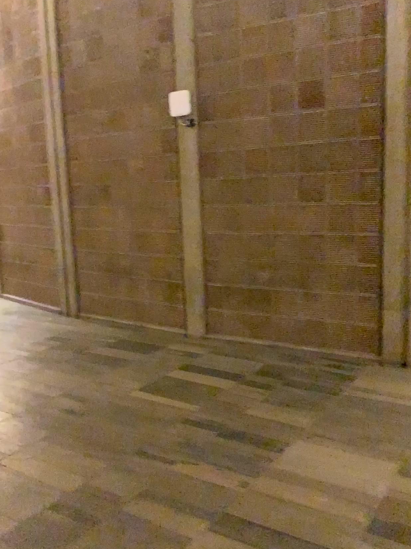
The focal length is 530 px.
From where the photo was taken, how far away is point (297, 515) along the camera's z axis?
2.44m

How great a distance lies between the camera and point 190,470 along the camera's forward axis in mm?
2868

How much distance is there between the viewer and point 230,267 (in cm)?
499

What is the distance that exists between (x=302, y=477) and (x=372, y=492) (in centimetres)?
35

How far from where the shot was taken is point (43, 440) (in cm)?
327

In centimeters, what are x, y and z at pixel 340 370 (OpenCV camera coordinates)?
(108, 76, 425)

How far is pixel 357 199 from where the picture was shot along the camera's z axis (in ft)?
14.0

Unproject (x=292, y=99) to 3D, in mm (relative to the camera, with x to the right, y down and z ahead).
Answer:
(735, -1465, 4403)

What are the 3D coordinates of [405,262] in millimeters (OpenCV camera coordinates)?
(1573, -94, 4156)

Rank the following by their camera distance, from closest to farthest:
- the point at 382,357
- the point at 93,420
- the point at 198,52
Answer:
1. the point at 93,420
2. the point at 382,357
3. the point at 198,52

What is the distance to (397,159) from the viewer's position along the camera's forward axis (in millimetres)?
4047

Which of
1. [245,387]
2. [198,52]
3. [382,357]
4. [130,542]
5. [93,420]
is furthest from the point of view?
[198,52]

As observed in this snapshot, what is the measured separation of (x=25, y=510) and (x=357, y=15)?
401 cm

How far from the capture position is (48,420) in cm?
354

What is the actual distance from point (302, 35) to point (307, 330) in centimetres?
248

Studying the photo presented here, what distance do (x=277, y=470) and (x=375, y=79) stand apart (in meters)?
2.97

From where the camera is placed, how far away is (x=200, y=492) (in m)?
2.66

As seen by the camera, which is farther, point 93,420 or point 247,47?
point 247,47

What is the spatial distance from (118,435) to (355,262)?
7.66 ft

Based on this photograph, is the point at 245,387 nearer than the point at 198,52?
Yes

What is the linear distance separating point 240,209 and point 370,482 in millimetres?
2748

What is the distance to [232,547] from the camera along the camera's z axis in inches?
88.4

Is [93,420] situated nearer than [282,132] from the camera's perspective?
Yes
